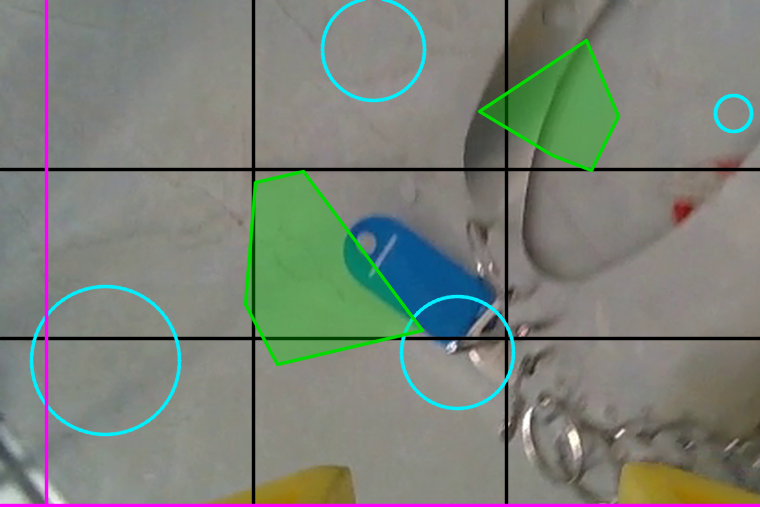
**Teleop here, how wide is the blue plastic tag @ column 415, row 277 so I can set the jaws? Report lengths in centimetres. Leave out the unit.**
2.1

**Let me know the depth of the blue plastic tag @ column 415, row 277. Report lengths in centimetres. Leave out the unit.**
19.9

